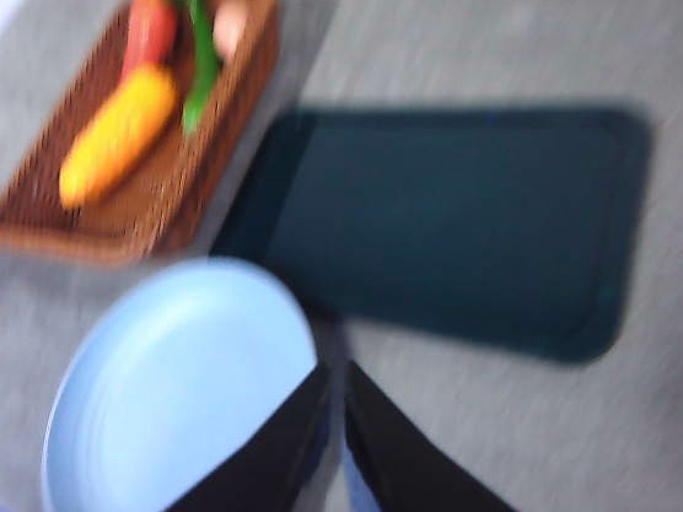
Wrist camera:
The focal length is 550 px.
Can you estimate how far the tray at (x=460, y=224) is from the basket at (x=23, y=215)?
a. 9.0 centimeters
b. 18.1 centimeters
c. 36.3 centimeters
c
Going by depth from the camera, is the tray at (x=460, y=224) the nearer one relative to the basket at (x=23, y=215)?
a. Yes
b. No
a
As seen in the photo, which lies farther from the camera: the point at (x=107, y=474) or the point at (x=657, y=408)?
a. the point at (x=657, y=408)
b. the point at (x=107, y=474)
b
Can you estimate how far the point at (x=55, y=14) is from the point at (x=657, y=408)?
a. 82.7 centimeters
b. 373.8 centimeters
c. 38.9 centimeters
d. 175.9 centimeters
a
